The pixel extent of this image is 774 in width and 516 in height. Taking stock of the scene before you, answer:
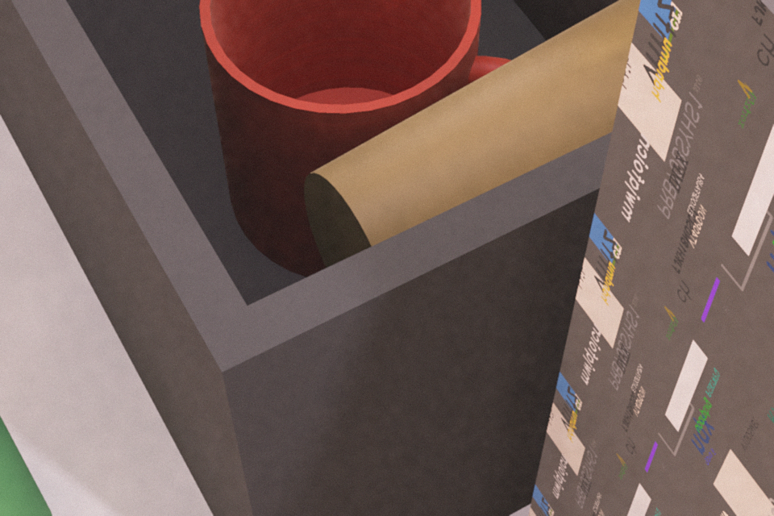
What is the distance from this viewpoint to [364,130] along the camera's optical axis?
1.338ft

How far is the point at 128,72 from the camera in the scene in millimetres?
526

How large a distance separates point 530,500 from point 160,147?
0.18 m

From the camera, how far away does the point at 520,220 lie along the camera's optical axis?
0.957 feet

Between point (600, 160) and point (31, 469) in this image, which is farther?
point (31, 469)

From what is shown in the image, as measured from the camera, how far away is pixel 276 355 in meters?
0.28

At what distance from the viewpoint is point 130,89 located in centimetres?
52.2

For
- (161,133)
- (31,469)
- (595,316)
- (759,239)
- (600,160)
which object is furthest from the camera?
(161,133)

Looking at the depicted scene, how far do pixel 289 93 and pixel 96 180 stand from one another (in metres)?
0.19

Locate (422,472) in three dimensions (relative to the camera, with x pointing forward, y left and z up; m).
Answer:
(0.370, -0.009, -0.055)

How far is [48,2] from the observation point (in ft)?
1.06

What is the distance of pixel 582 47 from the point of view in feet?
1.23

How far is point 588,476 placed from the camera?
316 mm

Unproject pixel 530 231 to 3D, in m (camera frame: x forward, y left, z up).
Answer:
(0.295, -0.029, 0.005)

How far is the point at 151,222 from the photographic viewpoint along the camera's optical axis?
0.29 meters

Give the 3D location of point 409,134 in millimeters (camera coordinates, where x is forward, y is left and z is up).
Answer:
(366, -6, 32)

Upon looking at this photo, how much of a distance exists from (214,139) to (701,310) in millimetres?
305

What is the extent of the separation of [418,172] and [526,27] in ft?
0.65

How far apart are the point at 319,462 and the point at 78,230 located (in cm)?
13.7

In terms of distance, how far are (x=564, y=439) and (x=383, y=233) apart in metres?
0.07

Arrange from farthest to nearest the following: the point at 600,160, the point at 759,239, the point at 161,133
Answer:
the point at 161,133
the point at 600,160
the point at 759,239

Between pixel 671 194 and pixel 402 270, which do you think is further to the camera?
pixel 402 270
